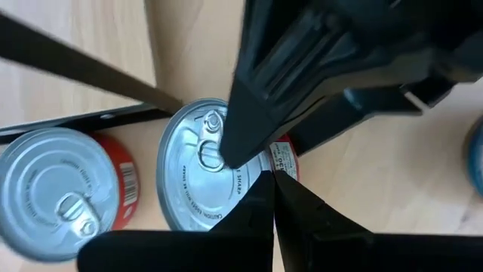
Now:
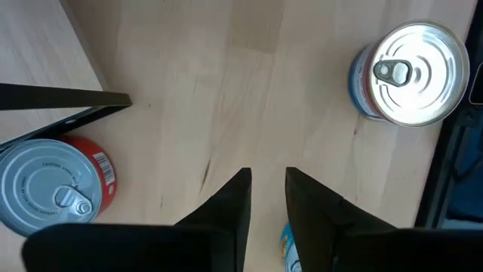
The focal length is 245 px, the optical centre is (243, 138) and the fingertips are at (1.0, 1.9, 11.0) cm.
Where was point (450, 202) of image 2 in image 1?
out of view
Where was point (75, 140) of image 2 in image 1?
[106, 140]
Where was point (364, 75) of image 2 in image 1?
out of view
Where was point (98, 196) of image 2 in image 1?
[111, 216]
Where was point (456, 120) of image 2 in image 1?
out of view
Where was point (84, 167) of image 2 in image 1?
[106, 176]
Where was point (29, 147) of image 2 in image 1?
[54, 136]
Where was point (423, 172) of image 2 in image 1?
out of view
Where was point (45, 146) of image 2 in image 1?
[72, 139]
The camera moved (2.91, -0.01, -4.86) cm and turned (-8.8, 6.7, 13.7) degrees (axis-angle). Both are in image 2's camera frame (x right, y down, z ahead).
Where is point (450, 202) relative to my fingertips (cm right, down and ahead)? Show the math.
Match in image 1: out of view, so can't triangulate
Depth by eye ≈ 24.0 cm
Right of the camera ≈ 20.5 cm
Down from the camera ≈ 6.3 cm
From the fingertips = (right, down, depth) − fingertips = (20.5, 6.3, 24.0) − (1.0, 1.9, 11.0) = (19.5, 4.4, 13.0) cm
Is that point where the fingertips would close? no
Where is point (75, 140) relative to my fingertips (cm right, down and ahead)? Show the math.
Match in image 1: (106, 140)
Lens distortion: small
With the camera's turn undone = (106, 140) rotated by (8.8, -6.7, -13.7) degrees = (66, 140)
Disparity in x = 66 − 75 = -9 px, too small to triangulate
Depth by eye ≈ 20.7 cm
Right of the camera ≈ -14.4 cm
Down from the camera ≈ 0.1 cm
From the fingertips = (right, down, depth) − fingertips = (-14.4, 0.1, 20.7) − (1.0, 1.9, 11.0) = (-15.4, -1.8, 9.7) cm
Is that point where the fingertips would close? no
